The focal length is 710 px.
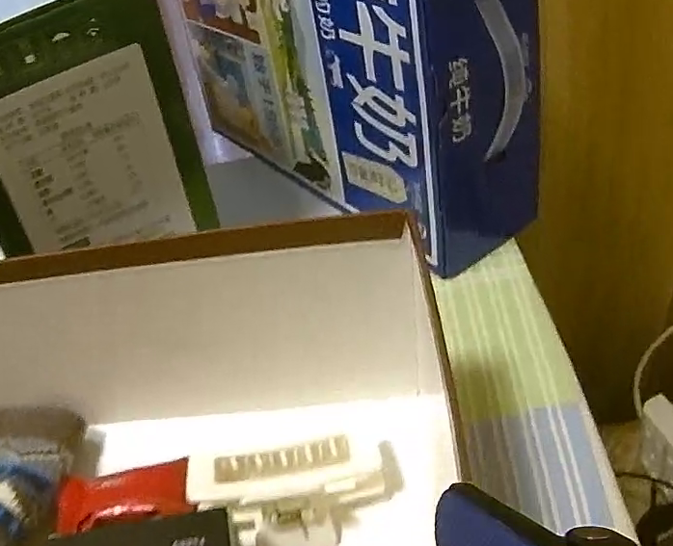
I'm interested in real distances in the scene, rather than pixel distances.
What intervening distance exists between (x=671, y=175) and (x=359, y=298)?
46.3 cm

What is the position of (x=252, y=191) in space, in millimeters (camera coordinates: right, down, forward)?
(-62, -61, 530)

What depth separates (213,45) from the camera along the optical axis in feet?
1.704

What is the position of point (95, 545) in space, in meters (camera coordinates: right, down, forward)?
(-0.095, 0.111, 0.265)

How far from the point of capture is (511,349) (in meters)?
0.384

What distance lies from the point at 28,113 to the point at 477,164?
241 mm

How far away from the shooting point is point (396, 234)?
29.4 cm

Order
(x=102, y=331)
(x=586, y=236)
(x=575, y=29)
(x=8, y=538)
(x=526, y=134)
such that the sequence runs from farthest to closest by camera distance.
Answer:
(x=586, y=236) → (x=575, y=29) → (x=526, y=134) → (x=102, y=331) → (x=8, y=538)

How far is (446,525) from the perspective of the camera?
0.119 meters

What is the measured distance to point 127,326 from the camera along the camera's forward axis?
322 millimetres

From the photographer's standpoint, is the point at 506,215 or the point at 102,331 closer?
the point at 102,331

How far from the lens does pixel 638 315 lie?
2.422ft

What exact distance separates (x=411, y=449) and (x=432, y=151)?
152 millimetres

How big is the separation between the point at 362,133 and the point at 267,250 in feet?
0.488

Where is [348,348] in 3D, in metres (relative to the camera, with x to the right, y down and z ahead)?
(0.006, 0.035, 0.335)

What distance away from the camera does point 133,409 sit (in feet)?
1.178

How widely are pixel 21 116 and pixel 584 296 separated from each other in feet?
1.847

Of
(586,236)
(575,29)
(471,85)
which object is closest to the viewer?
(471,85)

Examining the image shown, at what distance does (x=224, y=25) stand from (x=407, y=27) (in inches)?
7.74

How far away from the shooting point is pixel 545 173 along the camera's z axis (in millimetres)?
608

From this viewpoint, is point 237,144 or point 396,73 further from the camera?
point 237,144

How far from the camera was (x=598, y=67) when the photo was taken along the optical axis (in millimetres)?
554

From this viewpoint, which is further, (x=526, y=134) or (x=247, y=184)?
(x=247, y=184)
